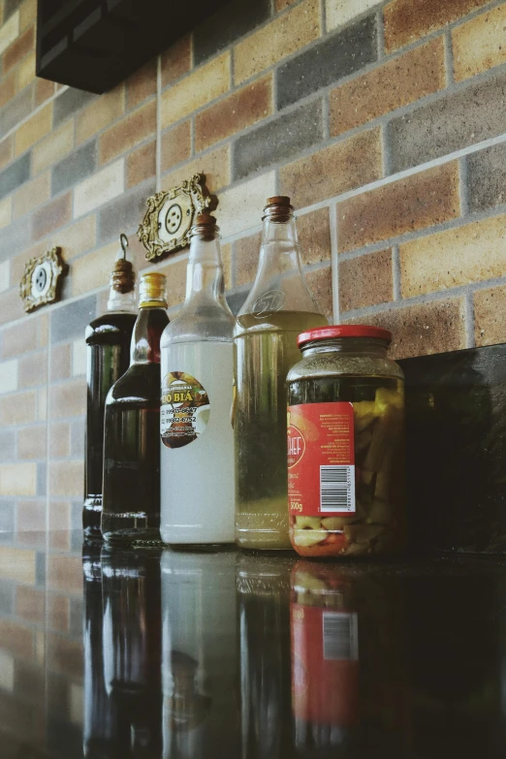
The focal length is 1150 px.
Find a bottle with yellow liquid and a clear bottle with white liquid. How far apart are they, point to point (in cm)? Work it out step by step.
Bottle with yellow liquid: at (268, 380), depth ≈ 98.2 cm
Clear bottle with white liquid: at (198, 403), depth ≈ 100.7 cm
Difference across the image ≈ 6.5 cm
Depth difference = 100.7 − 98.2 = 2.5 cm
Total distance = √(difference across the image² + depth difference²) = √(6.5² + 2.5²) = 7.0 cm
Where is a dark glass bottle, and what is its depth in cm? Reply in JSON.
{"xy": [103, 377], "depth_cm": 121.2}
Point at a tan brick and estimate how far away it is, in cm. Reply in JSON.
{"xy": [399, 207], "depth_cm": 104.6}
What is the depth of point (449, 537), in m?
0.95
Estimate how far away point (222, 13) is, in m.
1.30
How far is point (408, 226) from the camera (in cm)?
103.7
